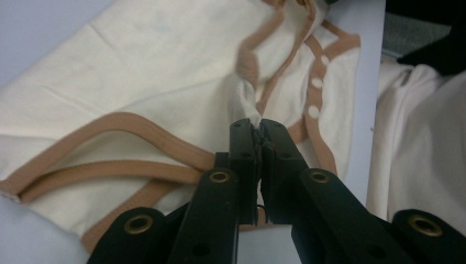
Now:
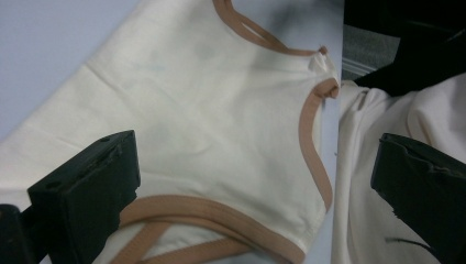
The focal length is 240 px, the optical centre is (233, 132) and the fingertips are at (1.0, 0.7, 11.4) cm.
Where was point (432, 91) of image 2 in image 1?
out of view
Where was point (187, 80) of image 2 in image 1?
[193, 40]
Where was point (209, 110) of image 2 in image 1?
[214, 71]
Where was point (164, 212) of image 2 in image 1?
[171, 175]
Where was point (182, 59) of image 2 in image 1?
[190, 20]
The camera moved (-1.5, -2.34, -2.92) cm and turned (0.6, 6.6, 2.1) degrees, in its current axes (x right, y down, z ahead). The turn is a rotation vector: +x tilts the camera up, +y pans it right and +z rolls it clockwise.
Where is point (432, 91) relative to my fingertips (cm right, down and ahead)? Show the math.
Match in image 1: out of view, so can't triangulate
Depth by eye ≈ 21.9 cm
Right of the camera ≈ 18.5 cm
Down from the camera ≈ -3.7 cm
From the fingertips = (right, down, depth) − fingertips = (18.5, -3.7, 21.9) − (1.0, 0.7, 11.4) = (17.5, -4.4, 10.5) cm
Would closing now pinch that exact spot? no
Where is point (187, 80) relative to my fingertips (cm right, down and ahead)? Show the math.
Match in image 1: (193, 40)
Lens distortion: small
Without the rotation = (193, 40) rotated by (-0.6, -6.6, -2.1) degrees = (161, 42)
Disparity in y = 42 − 80 = -38 px
Pixels from centre = 42 − 132 = -90 px
Depth = (focal length × move down − pixels from centre × move ahead) / disparity = (240 × (-2.34) − (-90) × (-2.92)) / (-38) = (-561.6 − 262.8) / (-38) = -824.4 / (-38) = 21.7 cm
Right of the camera = (x − centre x) × depth / focal length = (187 − 233) × 21.7 / 240 = -4.2 cm
Down from the camera = (y − centre y) × depth / focal length = (80 − 132) × 21.7 / 240 = -4.7 cm
From the fingertips = (right, down, depth) − fingertips = (-4.2, -4.7, 21.7) − (1.0, 0.7, 11.4) = (-5.2, -5.4, 10.3) cm
Would closing now pinch that exact spot? no
